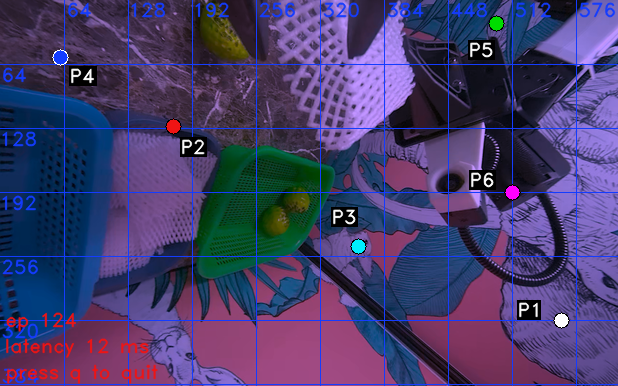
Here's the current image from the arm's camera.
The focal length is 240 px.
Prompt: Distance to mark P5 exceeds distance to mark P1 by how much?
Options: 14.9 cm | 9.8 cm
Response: 9.8 cm

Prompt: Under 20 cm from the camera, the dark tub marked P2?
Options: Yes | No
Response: No

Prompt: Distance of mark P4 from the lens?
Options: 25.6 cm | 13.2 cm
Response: 25.6 cm

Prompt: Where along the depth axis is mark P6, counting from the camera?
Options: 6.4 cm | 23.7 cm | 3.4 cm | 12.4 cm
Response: 23.7 cm

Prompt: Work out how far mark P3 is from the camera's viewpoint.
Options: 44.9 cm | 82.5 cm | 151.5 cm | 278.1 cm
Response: 82.5 cm

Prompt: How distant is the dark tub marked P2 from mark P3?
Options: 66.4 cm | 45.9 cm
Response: 66.4 cm

